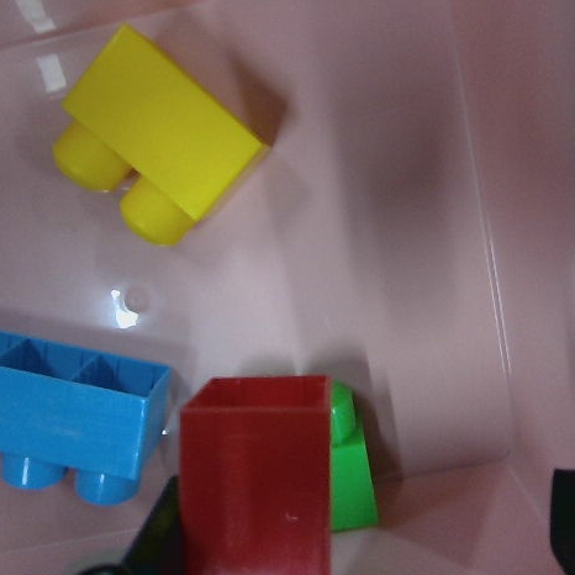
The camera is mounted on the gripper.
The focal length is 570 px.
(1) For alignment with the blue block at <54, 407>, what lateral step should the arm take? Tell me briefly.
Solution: 12.0 cm left.
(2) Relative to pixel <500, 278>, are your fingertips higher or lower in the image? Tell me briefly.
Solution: In the image, the fingertips appear lower than pixel <500, 278>.
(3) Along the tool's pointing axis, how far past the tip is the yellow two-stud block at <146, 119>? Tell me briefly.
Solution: 5.6 cm more.
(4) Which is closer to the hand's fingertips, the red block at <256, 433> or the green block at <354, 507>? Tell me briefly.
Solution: The red block.
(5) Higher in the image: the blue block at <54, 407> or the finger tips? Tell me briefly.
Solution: In the image, the blue block at <54, 407> appears higher than the finger tips.
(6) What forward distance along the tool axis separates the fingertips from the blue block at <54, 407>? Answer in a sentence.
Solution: That'd be 6.4 cm.
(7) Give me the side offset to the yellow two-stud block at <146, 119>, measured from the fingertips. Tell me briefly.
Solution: Around 7.9 cm left.
